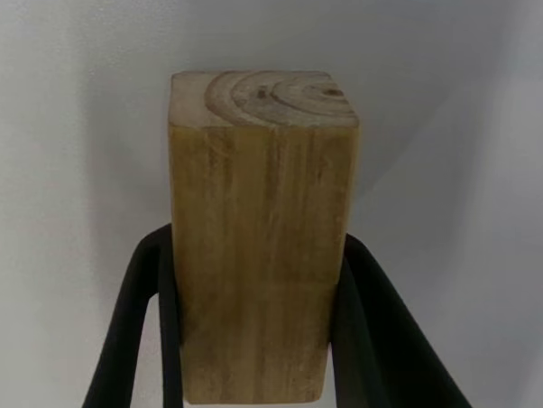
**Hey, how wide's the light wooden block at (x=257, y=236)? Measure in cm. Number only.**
2.8

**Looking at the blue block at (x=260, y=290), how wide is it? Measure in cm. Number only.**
Not in this picture

